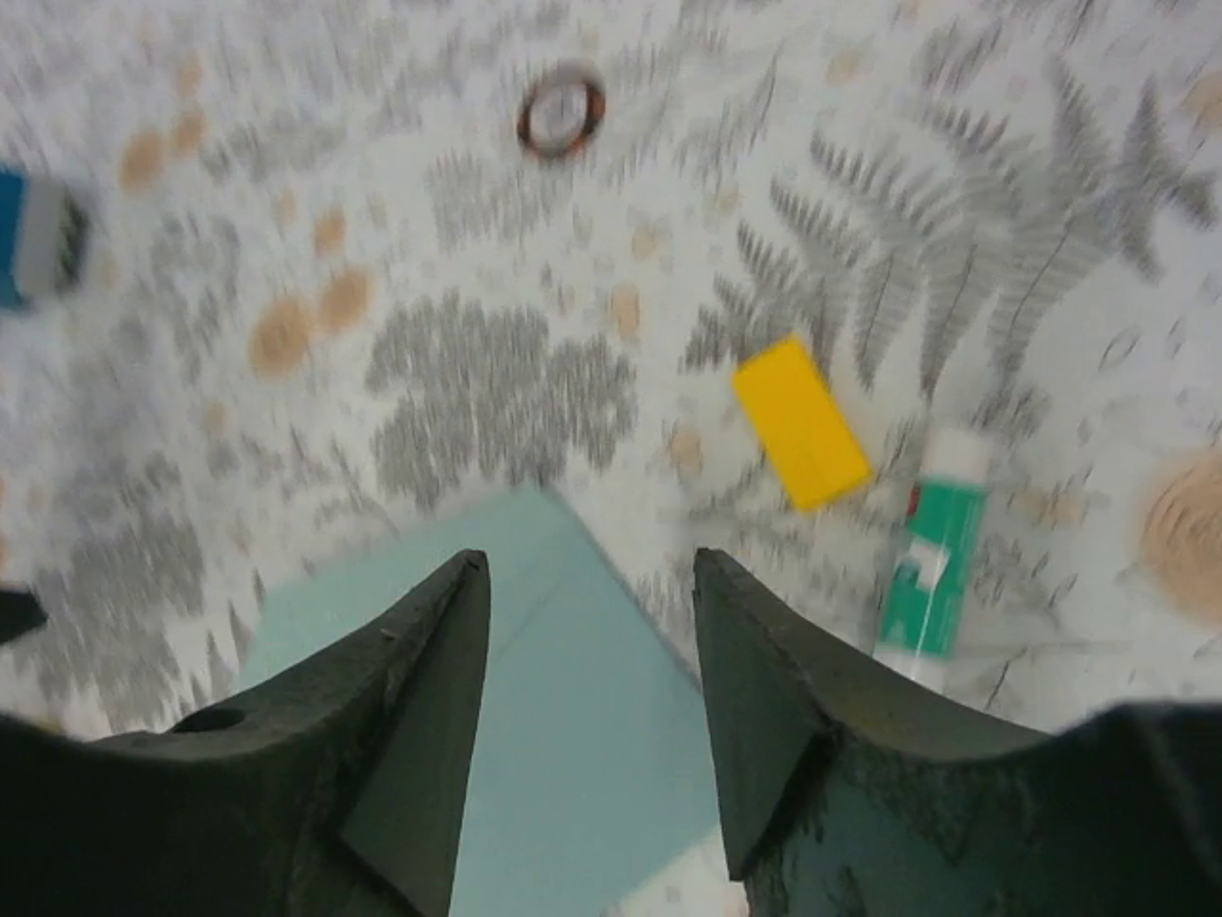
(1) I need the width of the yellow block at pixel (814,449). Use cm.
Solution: roughly 2.4 cm
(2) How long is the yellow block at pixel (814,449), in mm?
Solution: roughly 50 mm
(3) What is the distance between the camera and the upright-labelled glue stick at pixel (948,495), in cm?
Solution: roughly 21.5 cm
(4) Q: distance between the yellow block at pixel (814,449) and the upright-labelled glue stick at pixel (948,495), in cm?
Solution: roughly 4.4 cm
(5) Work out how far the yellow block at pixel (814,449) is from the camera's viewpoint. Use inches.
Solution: roughly 9.7 in
